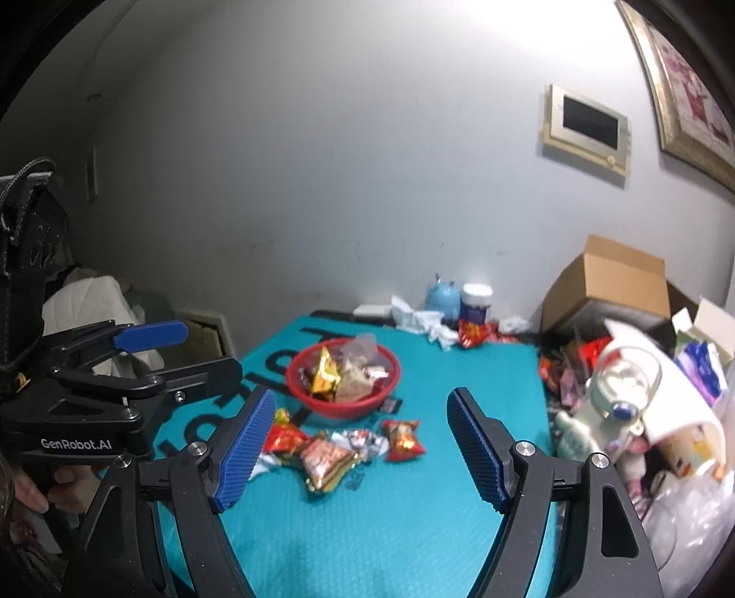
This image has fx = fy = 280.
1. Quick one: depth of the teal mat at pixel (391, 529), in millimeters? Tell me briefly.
Estimated at 244 mm.
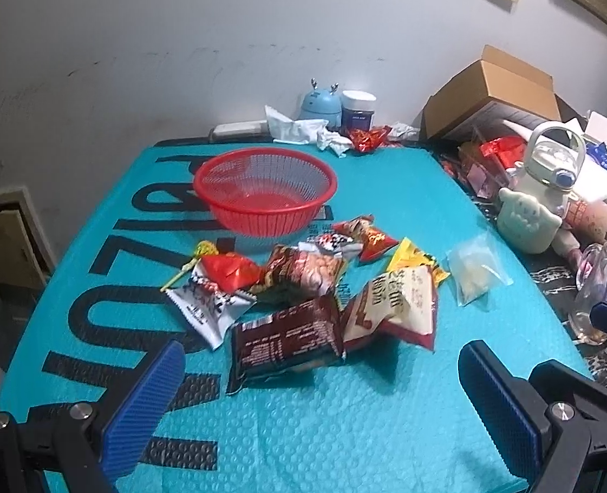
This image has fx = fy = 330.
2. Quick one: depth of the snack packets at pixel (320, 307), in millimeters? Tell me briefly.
Estimated at 259 mm.
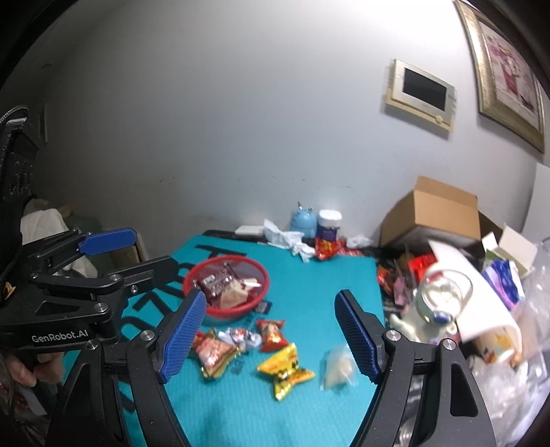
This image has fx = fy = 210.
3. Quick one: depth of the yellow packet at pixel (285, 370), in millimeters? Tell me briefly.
Estimated at 264 mm.
